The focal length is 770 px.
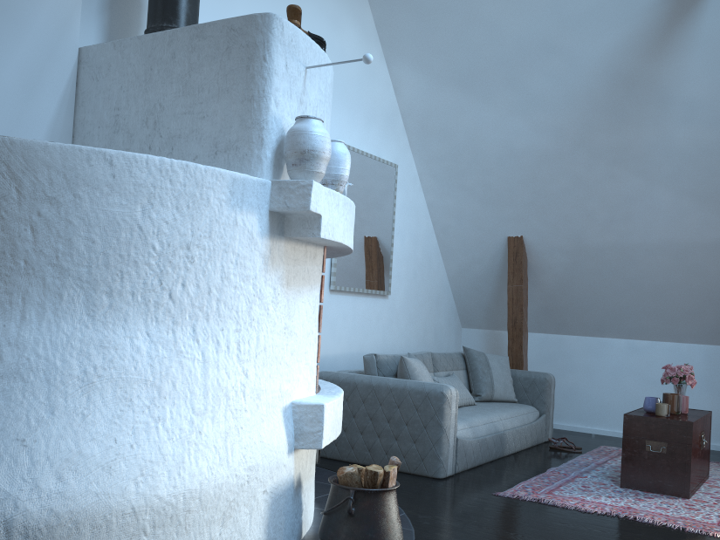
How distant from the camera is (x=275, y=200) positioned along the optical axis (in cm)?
322

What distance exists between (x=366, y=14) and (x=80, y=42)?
3091 millimetres

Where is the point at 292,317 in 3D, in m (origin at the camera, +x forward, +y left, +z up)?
(3.42, 0.30, -0.21)

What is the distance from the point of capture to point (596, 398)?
25.3 feet

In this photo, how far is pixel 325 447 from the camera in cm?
549

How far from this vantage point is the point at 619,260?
710cm

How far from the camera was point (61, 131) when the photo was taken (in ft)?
12.4

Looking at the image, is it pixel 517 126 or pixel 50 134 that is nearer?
pixel 50 134

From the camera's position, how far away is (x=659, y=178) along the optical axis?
254 inches

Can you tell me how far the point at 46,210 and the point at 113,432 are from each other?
31.3 inches

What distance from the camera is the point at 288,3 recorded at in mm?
5648

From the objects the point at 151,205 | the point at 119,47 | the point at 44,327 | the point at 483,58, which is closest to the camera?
the point at 44,327

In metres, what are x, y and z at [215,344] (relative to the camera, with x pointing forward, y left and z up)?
(2.96, 0.56, -0.29)

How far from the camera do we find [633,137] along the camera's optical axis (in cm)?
634

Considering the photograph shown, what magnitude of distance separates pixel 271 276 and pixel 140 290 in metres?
0.64

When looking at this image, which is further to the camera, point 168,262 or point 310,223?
point 310,223

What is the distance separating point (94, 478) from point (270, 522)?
994 mm

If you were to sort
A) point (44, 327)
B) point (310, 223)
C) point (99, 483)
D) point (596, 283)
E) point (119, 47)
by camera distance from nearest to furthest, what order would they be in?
point (99, 483) → point (44, 327) → point (310, 223) → point (119, 47) → point (596, 283)

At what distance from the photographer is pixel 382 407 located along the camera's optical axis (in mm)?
5277

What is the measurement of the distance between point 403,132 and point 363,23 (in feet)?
3.61

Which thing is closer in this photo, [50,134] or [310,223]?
[310,223]

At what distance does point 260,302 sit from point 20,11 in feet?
5.94

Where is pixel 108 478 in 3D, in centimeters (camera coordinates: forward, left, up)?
(243, 80, -67)
